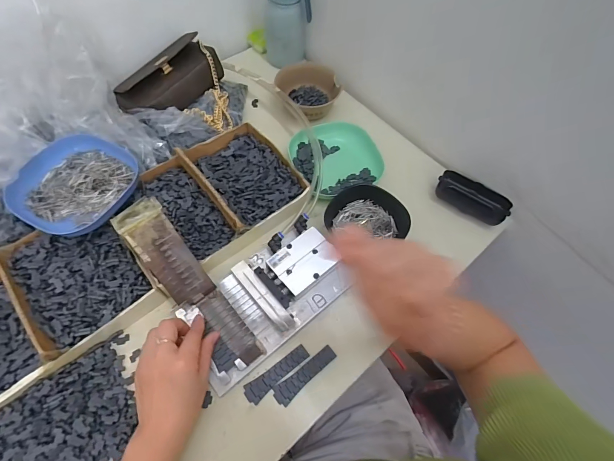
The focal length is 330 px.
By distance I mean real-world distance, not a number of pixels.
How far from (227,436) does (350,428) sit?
0.756 feet

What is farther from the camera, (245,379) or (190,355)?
(245,379)

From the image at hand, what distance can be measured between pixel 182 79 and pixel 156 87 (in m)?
0.042

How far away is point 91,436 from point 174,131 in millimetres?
410

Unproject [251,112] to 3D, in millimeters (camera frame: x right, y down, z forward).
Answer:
(-101, -216, 607)

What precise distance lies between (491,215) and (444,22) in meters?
0.288

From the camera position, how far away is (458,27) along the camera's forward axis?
45.7 cm

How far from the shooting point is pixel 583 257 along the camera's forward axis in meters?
0.340

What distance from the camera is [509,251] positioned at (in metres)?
0.512

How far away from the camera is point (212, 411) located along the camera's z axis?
37.7 centimetres

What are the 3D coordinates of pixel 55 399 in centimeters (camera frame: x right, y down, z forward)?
(-27.1, 18.3, 35.7)

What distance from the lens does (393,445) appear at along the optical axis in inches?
19.26

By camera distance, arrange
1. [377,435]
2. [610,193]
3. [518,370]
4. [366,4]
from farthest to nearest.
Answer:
[366,4] > [377,435] > [518,370] > [610,193]

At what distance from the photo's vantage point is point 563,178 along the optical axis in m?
0.313

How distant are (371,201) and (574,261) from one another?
9.67 inches

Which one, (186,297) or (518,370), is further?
(186,297)

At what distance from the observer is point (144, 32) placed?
550 mm

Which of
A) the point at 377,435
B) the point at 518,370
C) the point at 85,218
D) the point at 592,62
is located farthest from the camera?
the point at 377,435

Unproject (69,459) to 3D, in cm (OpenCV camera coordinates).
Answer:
(-24.5, 23.5, 34.1)

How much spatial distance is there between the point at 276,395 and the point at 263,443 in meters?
0.049

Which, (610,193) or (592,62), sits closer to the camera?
(610,193)

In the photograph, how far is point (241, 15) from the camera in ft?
2.060

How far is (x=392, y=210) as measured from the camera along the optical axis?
473 mm
